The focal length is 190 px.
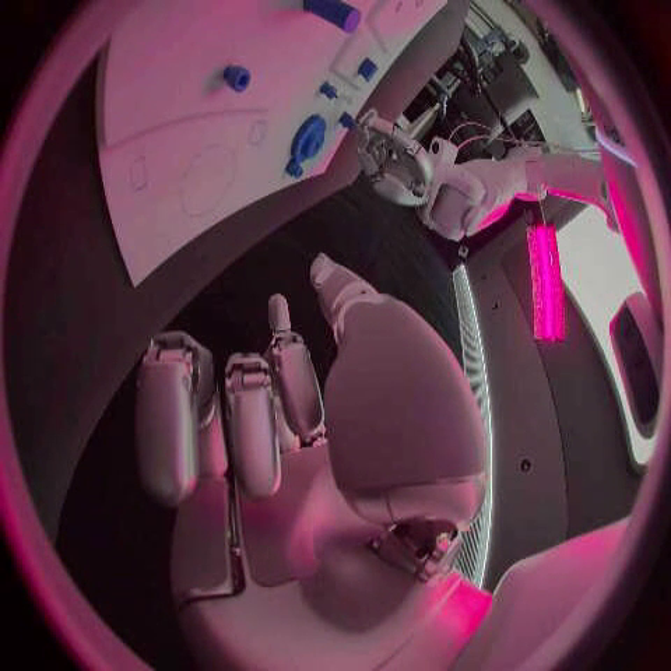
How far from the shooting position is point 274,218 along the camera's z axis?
1.160ft

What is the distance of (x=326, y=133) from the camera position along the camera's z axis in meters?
0.247

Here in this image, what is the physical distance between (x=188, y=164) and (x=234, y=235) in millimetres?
167

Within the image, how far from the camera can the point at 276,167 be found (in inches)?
8.37

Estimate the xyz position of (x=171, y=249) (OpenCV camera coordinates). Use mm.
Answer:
(-162, -70, 143)

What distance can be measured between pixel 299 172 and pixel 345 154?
0.902 feet

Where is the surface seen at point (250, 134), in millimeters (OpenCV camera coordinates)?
(-77, -156, 133)

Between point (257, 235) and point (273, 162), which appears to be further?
point (257, 235)

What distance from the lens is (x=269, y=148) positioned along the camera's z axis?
0.172m

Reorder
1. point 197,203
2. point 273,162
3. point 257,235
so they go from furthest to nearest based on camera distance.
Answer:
point 257,235 → point 273,162 → point 197,203

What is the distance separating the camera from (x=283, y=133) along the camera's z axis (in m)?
0.170

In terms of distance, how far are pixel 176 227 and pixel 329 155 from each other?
12.79 inches

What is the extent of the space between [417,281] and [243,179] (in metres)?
1.833

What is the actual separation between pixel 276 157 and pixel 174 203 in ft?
0.463

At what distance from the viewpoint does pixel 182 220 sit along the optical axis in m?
0.133

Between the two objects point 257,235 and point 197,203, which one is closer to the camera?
point 197,203

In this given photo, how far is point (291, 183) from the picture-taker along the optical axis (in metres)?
0.286

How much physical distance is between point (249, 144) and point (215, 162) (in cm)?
4.1

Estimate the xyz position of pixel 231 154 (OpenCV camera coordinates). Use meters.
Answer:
(-0.094, -0.137, 0.132)

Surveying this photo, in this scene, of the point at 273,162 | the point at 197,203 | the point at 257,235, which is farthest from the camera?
the point at 257,235

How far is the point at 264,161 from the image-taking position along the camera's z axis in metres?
0.183

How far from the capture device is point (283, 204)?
34.3 centimetres
